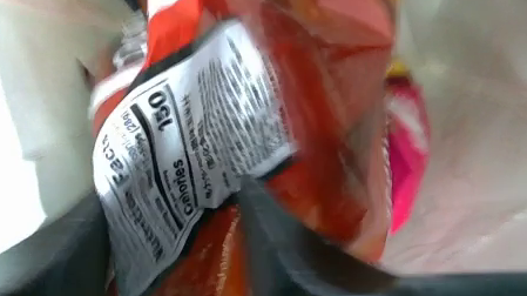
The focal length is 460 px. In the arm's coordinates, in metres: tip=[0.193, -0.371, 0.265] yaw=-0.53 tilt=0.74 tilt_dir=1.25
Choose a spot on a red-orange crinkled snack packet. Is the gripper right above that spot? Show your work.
Red-orange crinkled snack packet: at (210, 113)
Going straight down, the gripper lands at: (180, 179)
Error right in the picture ≈ 0.012 m
Error up in the picture ≈ 0.025 m
Picture right, in the arm's axes = (cos(yaw), sin(yaw)) = (cos(-0.53), sin(-0.53)) = (0.863, -0.506)
Picture up, in the arm's axes = (-sin(yaw), cos(yaw)) = (0.506, 0.863)
Move = error right × picture right + error up × picture up = 0.012 × (0.863, -0.506) + 0.025 × (0.506, 0.863) = (0.023, 0.016) m
Target = tip + move = (0.193, -0.371) + (0.023, 0.016) = (0.216, -0.355) m
Length of the move = √(0.023² + 0.016²) = 0.028 m
Lined up (within 0.02 m)? 0.028 ≥ 0.02, so no
